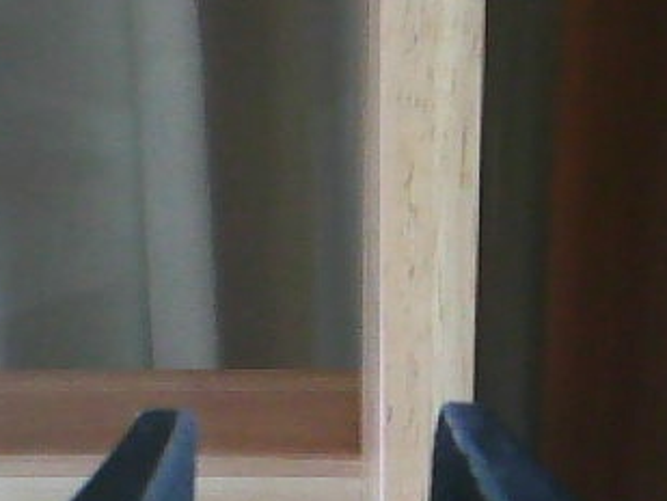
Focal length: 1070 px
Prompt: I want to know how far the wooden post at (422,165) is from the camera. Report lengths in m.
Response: 0.155 m

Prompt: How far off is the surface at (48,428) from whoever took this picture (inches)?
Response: 17.7 in

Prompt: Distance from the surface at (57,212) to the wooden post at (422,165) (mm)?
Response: 515 mm

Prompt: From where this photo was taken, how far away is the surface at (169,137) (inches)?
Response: 24.4 in

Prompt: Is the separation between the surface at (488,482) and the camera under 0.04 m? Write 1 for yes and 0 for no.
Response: 0

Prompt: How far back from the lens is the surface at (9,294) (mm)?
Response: 634 mm

